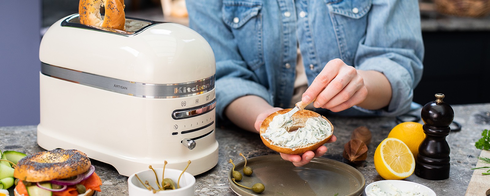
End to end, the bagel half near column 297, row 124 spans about 4.7 inches.
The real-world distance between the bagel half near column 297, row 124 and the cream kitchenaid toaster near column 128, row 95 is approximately 11.1 inches.
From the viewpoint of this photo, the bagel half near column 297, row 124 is 44.4 inches away.
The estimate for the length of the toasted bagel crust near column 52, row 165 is 4.2 inches.
